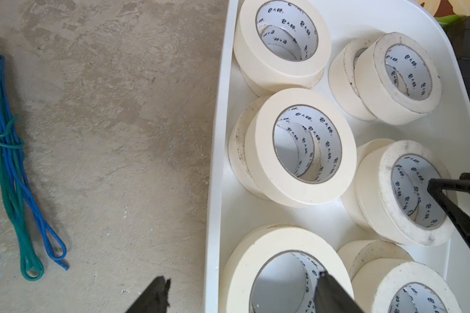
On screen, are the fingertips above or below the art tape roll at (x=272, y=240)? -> below
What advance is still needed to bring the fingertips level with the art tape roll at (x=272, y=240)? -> 9.1 cm
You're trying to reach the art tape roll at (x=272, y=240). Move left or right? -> right
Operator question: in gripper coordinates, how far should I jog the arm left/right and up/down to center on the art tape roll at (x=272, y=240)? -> right by 2.2 cm / down by 6.8 cm
